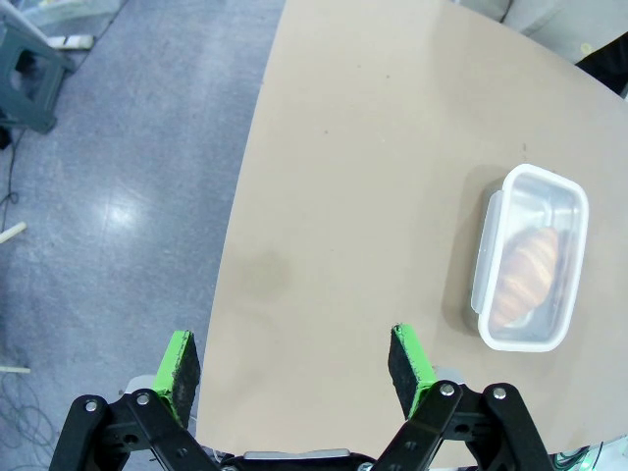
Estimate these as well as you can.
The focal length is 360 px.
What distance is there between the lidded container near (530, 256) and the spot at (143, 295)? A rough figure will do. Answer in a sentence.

It's about 119cm.

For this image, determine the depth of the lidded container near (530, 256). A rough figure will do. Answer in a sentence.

The depth is 38cm.

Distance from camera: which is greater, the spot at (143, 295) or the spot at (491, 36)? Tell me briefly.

Looks like the spot at (143, 295).

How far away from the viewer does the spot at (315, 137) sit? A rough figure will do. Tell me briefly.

35cm or so.

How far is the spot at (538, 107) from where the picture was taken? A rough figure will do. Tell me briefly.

Roughly 38cm from the viewpoint.

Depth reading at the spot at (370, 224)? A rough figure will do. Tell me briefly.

36cm.

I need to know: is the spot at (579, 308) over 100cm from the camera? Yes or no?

no

